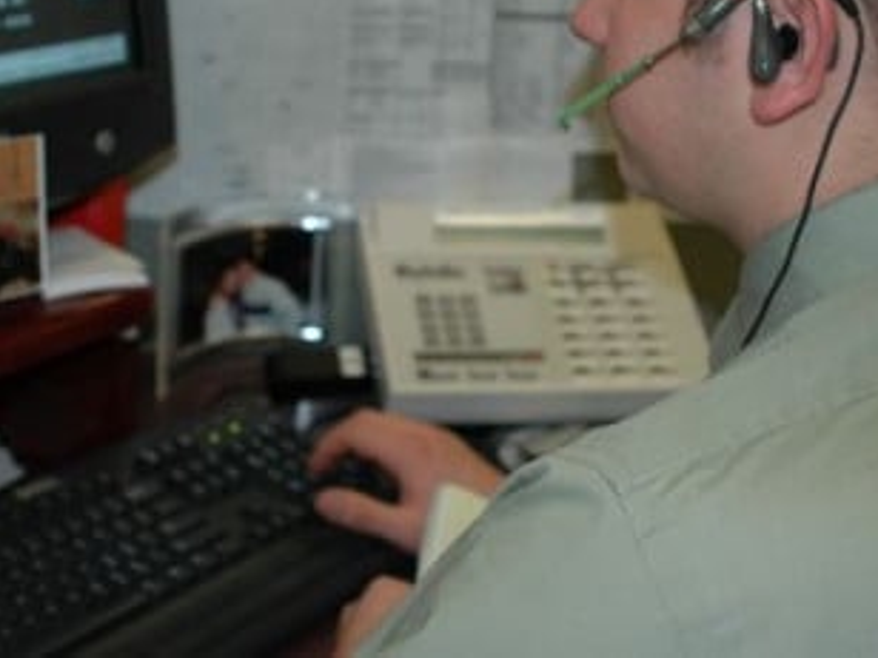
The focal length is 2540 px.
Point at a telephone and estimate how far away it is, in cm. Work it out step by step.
Pixel: (528, 311)
Edges: (369, 303), (702, 326)
Apparent size = sqrt((702 - 369)^2 + (326 - 303)^2) = 334 px
Physical size ≈ 19.8 cm
Distance from the camera = focal length * physical size / apparent size = 2540 * 19.8 / 334 = 150.6 cm
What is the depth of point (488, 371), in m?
1.457
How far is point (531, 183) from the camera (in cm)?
164.1
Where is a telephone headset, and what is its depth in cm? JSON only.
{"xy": [759, 55], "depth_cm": 106.3}
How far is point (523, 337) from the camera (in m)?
1.485
